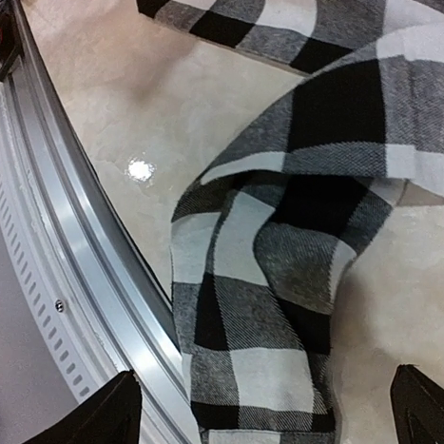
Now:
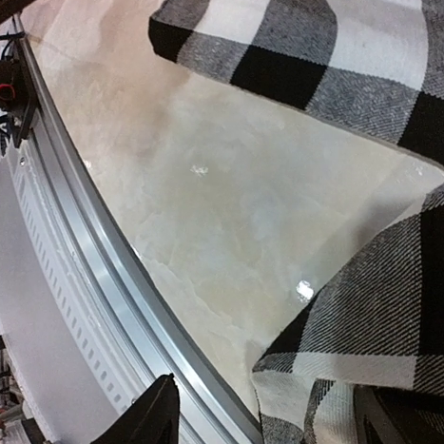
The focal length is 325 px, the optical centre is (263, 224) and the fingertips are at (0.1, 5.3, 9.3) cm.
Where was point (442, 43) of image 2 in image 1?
[324, 7]
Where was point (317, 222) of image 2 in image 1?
[232, 117]
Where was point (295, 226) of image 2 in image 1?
[216, 121]
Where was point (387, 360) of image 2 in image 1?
[265, 155]
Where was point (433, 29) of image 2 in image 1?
out of view
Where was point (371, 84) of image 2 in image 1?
[279, 32]
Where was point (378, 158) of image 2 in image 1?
[277, 76]
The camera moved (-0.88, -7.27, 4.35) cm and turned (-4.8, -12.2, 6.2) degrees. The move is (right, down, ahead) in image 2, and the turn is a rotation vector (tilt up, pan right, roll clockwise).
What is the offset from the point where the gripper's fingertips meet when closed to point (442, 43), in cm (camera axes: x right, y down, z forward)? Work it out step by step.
Match in image 1: (324, 7)
Lens distortion: too large to triangulate
Depth ≈ 8.0 cm
Right of the camera ≈ 5.6 cm
Down from the camera ≈ -5.7 cm
From the fingertips = (right, down, depth) - fingertips = (5.6, -5.7, 8.0) - (0.1, 5.3, 9.3) = (5.5, -11.0, -1.3) cm
Between the fingers? no
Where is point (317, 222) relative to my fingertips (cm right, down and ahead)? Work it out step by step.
Match in image 1: (232, 117)
Lens distortion: small
Without the rotation = (232, 117) rotated by (4.8, 12.2, -6.2) degrees = (288, 86)
Shift in y = 86 - 222 = -136 px
Pixels from centre = 86 - 224 = -138 px
Depth = (focal length · move down - pixels from centre · move ahead) / shift = (325 · (-7.27) - (-138) · 4.35) / (-136) = (-2362.75 - (-600.3)) / (-136) = -1762.45 / (-136) = 13.0 cm
Right of the camera = (x - centre x) · depth / focal length = (317 - 263) · 13.0 / 325 = 2.2 cm
Down from the camera = (y - centre y) · depth / focal length = (222 - 224) · 13.0 / 325 = -0.1 cm
From the fingertips = (right, down, depth) - fingertips = (2.2, -0.1, 13.0) - (0.1, 5.3, 9.3) = (2.1, -5.4, 3.7) cm
Between the fingers? no
